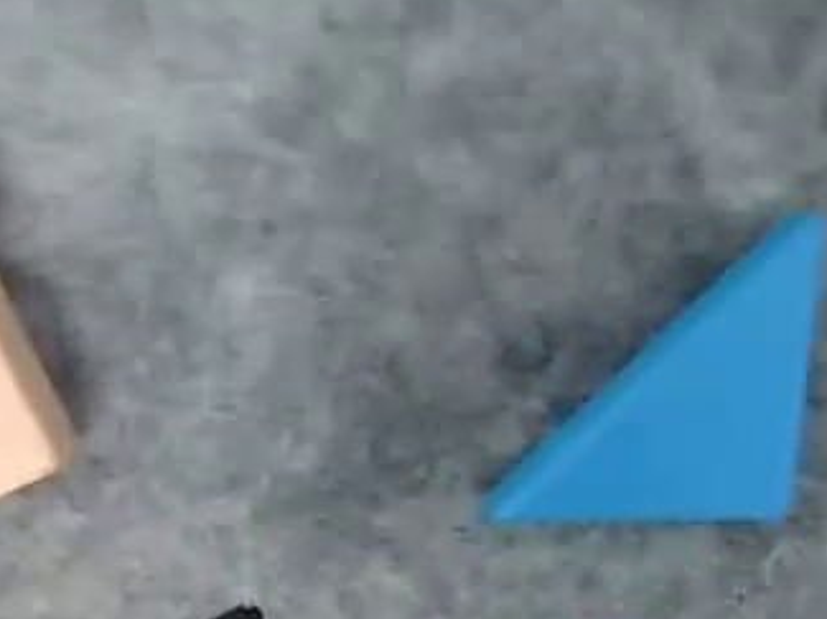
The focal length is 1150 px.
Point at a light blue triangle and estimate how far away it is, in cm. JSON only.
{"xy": [688, 439], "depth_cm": 13.2}
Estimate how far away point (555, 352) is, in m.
0.138
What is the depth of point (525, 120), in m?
0.130
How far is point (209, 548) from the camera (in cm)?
14.5
